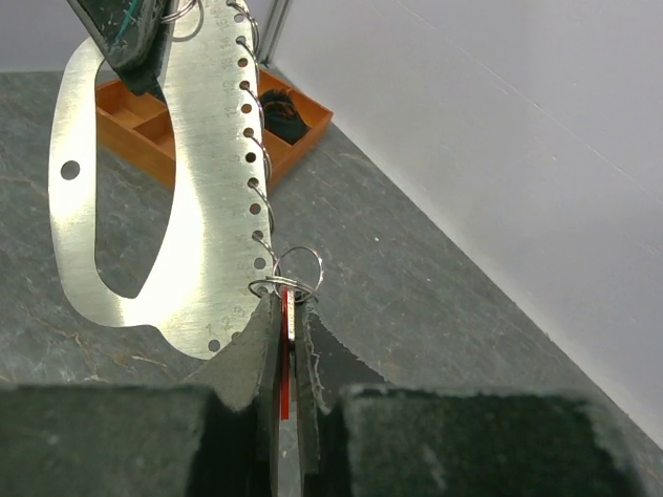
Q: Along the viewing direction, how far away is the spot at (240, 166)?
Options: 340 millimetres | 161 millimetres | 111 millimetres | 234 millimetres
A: 161 millimetres
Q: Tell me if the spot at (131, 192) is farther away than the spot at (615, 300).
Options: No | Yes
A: No
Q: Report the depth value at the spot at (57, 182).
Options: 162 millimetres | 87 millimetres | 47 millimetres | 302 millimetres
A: 162 millimetres
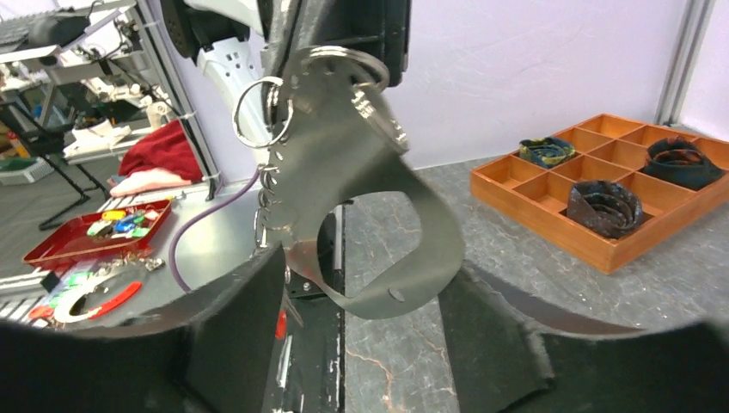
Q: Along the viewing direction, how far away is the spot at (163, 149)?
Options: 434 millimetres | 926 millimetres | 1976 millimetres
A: 926 millimetres
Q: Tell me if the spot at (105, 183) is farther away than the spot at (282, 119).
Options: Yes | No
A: Yes
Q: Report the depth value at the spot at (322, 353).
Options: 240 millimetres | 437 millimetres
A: 437 millimetres
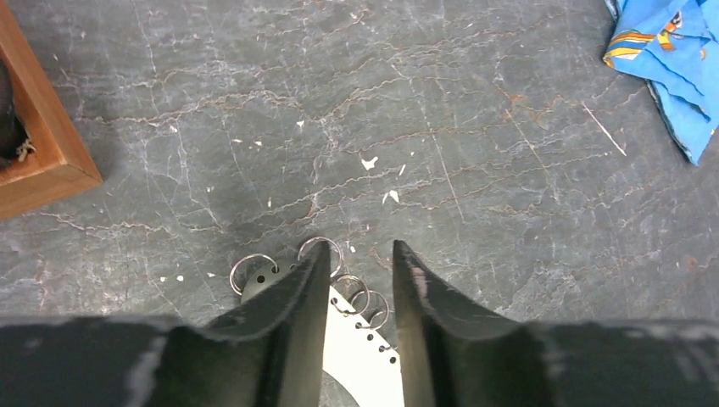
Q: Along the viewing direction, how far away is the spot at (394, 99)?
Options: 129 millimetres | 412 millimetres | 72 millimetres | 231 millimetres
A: 231 millimetres
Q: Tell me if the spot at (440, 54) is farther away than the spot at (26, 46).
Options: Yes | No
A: Yes
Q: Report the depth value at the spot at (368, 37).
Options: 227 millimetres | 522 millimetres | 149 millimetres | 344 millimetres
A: 227 millimetres
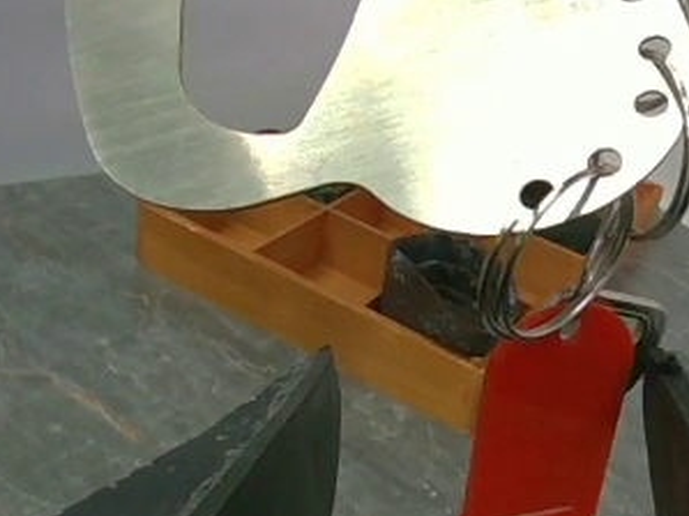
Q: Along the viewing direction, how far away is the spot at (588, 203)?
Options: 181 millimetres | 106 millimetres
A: 106 millimetres
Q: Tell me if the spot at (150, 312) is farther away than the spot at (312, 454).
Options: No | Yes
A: Yes
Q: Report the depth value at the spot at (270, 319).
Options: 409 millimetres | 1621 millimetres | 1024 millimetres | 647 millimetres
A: 647 millimetres
